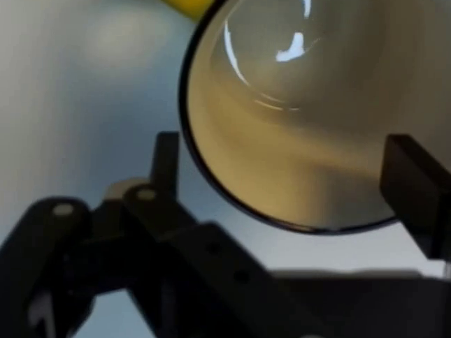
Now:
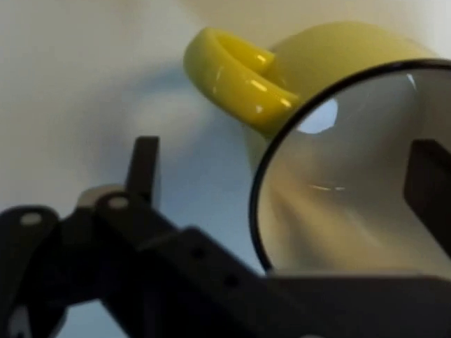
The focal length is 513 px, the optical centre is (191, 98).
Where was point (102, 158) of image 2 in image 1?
[66, 80]
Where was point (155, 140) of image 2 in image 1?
on the gripper
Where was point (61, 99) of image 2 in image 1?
[19, 19]
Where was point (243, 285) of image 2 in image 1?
on the gripper
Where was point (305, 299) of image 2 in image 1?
on the gripper
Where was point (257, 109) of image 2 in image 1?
out of view
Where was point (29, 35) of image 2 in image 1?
out of view
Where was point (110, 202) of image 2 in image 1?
on the gripper
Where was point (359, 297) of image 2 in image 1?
on the gripper
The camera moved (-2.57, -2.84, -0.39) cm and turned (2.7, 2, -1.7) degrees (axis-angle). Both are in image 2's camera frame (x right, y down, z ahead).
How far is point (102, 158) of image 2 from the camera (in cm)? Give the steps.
In image 1: (66, 80)
Lens distortion: small
With the camera's turn undone = (66, 80) rotated by (-2.7, -2, 1.7) degrees = (47, 100)
Parallax in y = 100 - 158 = -58 px
Pixels from centre = 100 - 98 = 2 px
Depth = (focal length · move down - pixels from centre · move ahead) / parallax = (513 · (-2.84) - 2 · (-0.39)) / (-58) = (-1456.92 - (-0.78)) / (-58) = -1456.14 / (-58) = 25.1 cm
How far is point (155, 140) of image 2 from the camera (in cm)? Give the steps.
In image 1: it moves with the camera, so can't triangulate
Depth by eye ≈ 15.7 cm
